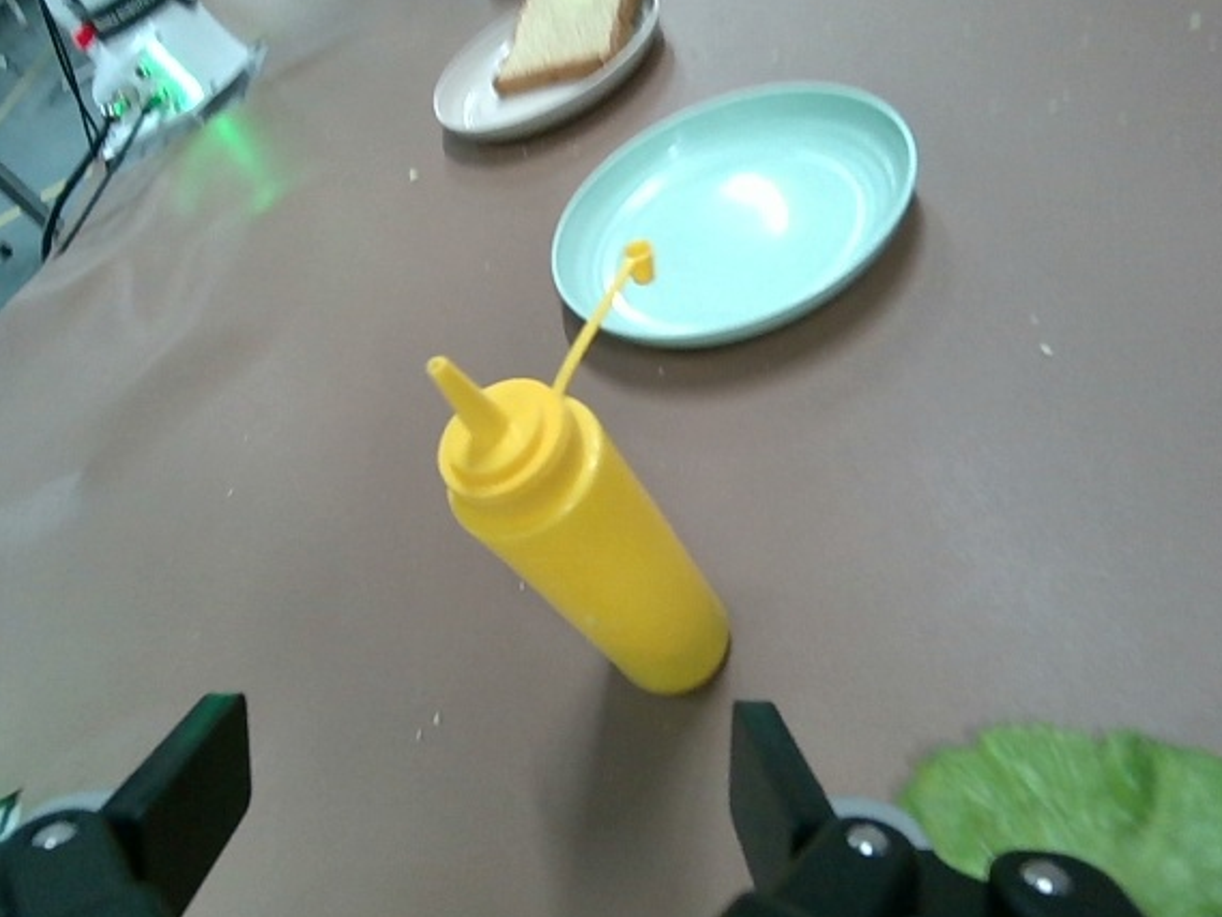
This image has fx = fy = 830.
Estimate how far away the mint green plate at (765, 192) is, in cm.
42.4
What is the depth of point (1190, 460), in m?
0.288
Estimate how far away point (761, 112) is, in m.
0.499
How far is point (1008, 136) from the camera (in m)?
0.423
